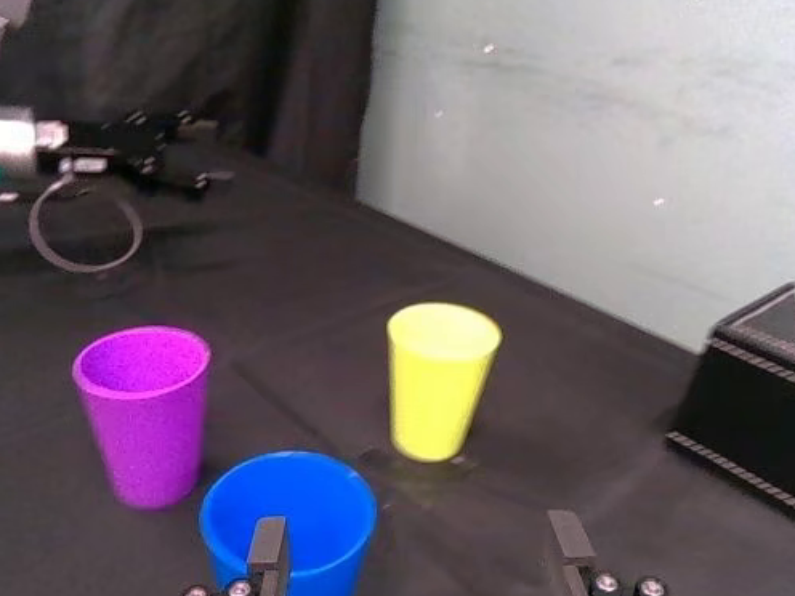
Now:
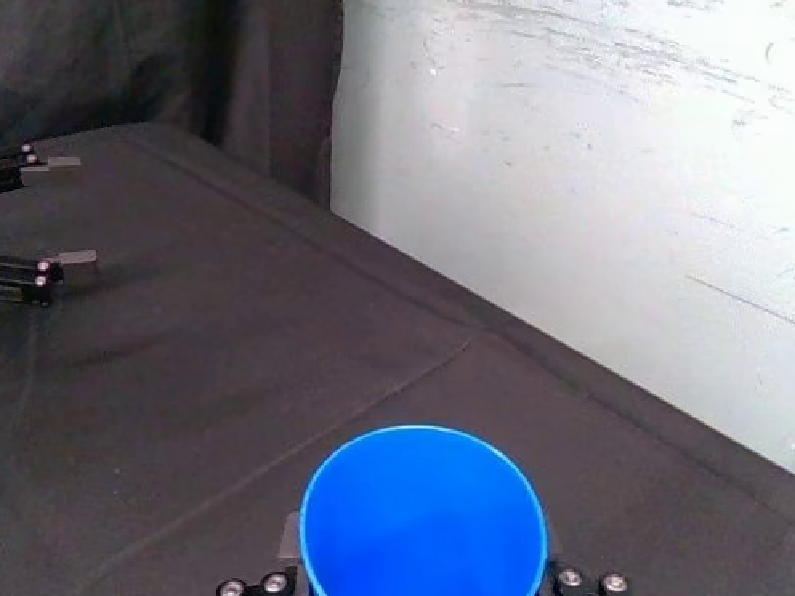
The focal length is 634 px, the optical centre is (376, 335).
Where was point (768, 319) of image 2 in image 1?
[689, 291]
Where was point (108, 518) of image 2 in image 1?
[233, 337]
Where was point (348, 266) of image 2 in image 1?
[378, 230]
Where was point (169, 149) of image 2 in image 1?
[233, 158]
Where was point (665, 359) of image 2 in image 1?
hidden
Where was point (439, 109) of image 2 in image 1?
[443, 143]
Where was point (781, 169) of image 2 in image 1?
[692, 176]
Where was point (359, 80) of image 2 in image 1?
[379, 122]
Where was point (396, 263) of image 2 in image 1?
[413, 231]
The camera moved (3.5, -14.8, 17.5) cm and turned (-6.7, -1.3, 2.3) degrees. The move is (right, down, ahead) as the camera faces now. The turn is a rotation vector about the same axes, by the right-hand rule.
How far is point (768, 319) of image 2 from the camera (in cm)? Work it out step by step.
Match in image 1: (689, 291)
Lens distortion: small
Without the rotation = (689, 291) rotated by (6.7, 1.3, -2.3) degrees = (709, 201)
Shift in y = 201 − 319 = -118 px
Pixels from centre = 201 − 335 = -134 px
Depth = (focal length × move down − pixels from centre × move ahead) / shift = (634 × (-14.8) − (-134) × 17.5) / (-118) = (-9383.2 − (-2345)) / (-118) = -7038.2 / (-118) = 59.6 cm
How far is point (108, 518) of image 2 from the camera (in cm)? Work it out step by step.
Match in image 1: (233, 337)
Lens distortion: small
Without the rotation = (233, 337) rotated by (6.7, 1.3, -2.3) degrees = (246, 268)
Shift in y = 268 − 518 = -250 px
Pixels from centre = 268 − 335 = -67 px
Depth = (focal length × move down − pixels from centre × move ahead) / shift = (634 × (-14.8) − (-67) × 17.5) / (-250) = (-9383.2 − (-1172.5)) / (-250) = -8210.7 / (-250) = 32.8 cm
